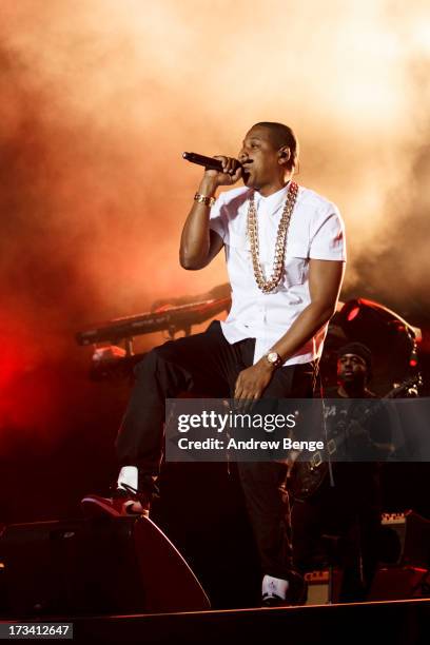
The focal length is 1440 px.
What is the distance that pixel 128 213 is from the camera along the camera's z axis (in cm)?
848

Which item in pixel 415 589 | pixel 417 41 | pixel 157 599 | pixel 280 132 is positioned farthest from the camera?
pixel 417 41

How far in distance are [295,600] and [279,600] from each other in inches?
3.5

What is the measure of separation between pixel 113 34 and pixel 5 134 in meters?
0.87

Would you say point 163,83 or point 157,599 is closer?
point 157,599

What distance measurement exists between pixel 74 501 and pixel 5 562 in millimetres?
3842

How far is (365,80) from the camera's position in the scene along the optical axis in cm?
916

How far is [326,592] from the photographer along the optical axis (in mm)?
8094

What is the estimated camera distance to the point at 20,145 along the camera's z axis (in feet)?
27.2

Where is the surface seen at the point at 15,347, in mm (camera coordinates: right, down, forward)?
(-1159, 144, 8352)

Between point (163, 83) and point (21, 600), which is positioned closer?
point (21, 600)

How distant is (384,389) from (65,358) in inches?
86.4

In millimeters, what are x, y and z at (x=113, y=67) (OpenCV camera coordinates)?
(-594, -1487, 8406)

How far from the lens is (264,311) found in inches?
195

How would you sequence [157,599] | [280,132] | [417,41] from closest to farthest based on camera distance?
[157,599]
[280,132]
[417,41]

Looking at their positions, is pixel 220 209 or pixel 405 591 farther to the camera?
pixel 405 591

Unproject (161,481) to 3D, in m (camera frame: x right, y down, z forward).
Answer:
(-0.29, 0.86, 7.79)

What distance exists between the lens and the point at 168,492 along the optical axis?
7.78 metres

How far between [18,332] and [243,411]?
384 cm

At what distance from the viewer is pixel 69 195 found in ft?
27.4

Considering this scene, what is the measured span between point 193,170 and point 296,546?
2.39m

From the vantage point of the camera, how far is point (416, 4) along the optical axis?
9172 millimetres

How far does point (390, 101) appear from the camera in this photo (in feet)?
30.2
